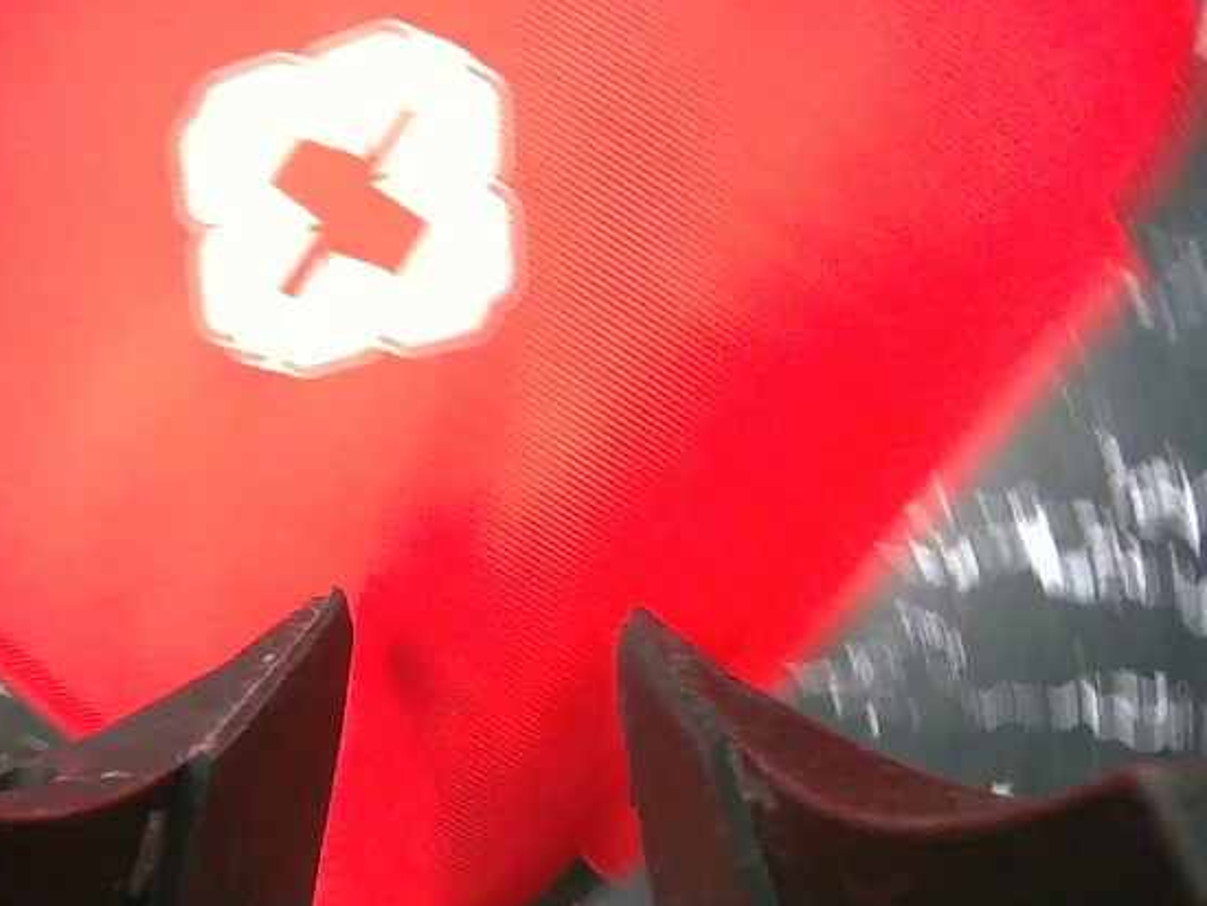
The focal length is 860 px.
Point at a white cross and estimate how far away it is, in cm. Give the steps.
Pixel: (347, 194)
Edge pixels: (188, 226), (508, 171)
Span in the image = √((508 - 188)² + (226 - 171)²) = 325 px
Real span ≈ 6.4 cm
Distance from the camera = focal length × real span / span in the image = 860 × 6.4 / 325 = 16.9 cm
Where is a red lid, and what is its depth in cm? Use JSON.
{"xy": [725, 308], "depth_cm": 15.8}
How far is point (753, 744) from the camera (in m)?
0.084
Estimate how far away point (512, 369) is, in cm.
16.3
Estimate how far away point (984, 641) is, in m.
0.245
